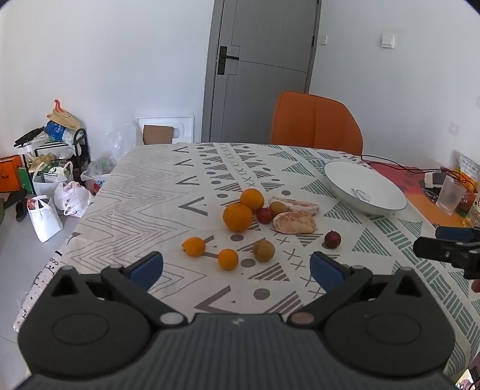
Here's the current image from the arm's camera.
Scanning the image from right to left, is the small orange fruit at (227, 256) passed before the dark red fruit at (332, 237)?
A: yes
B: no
B
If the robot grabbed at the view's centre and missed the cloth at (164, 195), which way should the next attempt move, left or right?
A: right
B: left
B
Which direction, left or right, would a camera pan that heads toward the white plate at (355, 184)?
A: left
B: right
B
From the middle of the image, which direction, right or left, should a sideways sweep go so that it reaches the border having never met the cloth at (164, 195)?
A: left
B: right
B
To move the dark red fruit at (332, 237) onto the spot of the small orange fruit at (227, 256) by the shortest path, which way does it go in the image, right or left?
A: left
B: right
A
